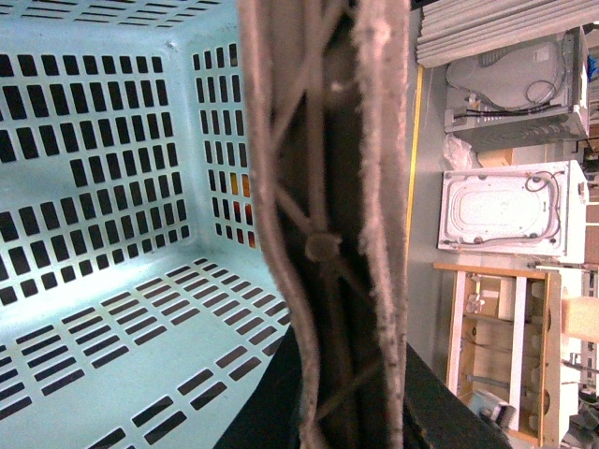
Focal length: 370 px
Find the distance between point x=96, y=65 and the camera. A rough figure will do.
0.27m
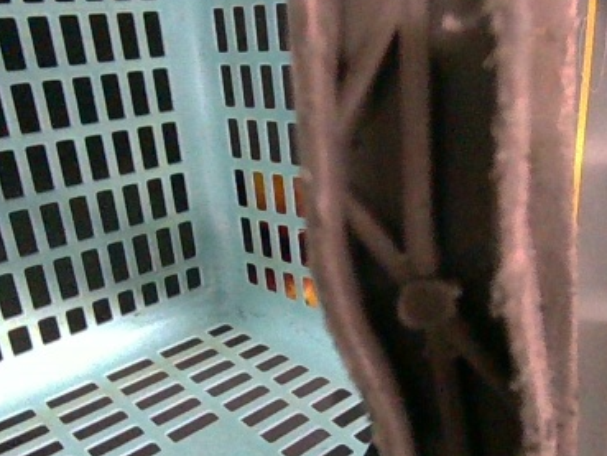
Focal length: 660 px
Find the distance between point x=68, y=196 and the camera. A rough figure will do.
0.32m
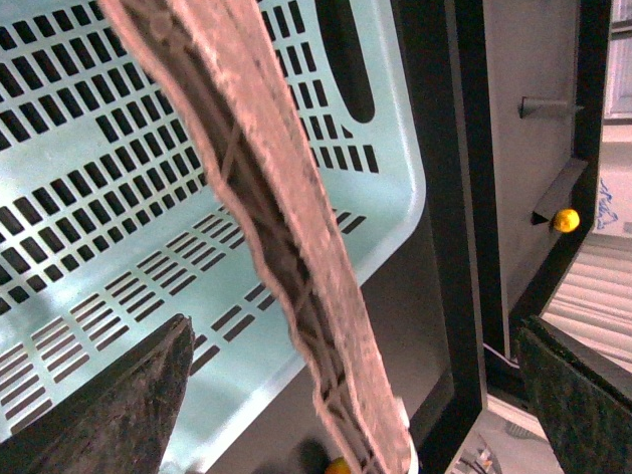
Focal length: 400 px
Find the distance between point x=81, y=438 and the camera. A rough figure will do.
0.06m
